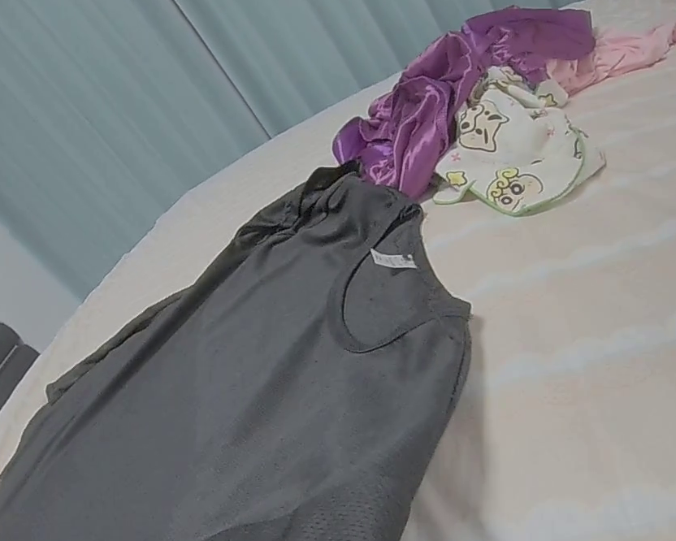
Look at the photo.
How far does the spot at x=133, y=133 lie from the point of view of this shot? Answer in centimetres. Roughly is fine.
Approximately 188 centimetres.
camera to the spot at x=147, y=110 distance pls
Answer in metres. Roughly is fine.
1.82 metres.
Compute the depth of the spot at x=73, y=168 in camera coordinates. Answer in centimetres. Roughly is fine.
It's 197 centimetres away.
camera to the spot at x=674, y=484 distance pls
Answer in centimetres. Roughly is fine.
Around 11 centimetres.
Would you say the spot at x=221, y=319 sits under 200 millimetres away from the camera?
No
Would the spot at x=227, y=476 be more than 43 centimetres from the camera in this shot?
No
